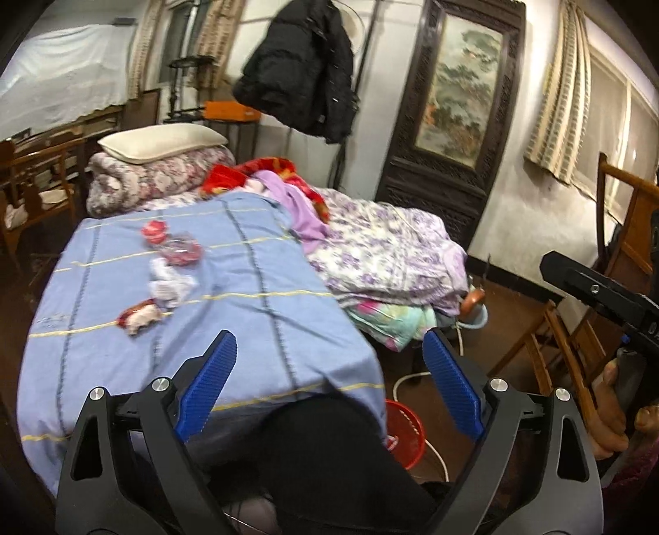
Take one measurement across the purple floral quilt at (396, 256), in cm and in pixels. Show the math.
Actual span ≈ 43.2 cm
Edges: (319, 245), (464, 266)
Span in pixels = √((464 − 319)² + (266 − 245)²) = 147 px
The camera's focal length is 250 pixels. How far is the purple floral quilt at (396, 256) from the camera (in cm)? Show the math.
Distance = focal length × actual span ÷ span in pixels = 250 × 43.2 ÷ 147 = 73.5 cm
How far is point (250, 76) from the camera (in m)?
0.751
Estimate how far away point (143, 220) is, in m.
0.438
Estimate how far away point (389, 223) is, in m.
1.058
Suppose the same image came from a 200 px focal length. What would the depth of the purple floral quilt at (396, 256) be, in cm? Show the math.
Distance = focal length × actual span ÷ span in pixels = 200 × 43.2 ÷ 147 = 58.8 cm
